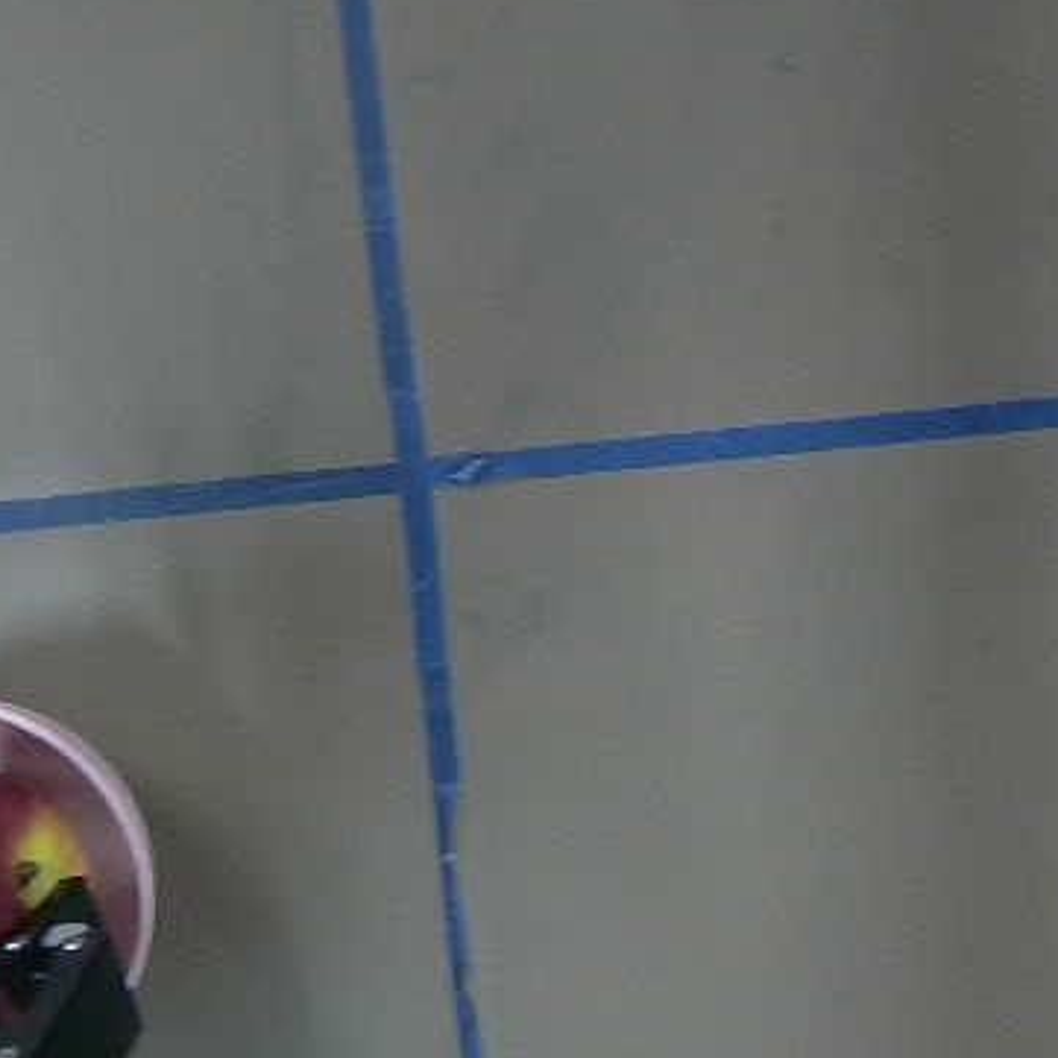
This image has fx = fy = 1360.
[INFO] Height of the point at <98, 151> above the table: 0 millimetres
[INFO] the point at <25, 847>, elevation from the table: 66 millimetres
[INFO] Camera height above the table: 438 millimetres
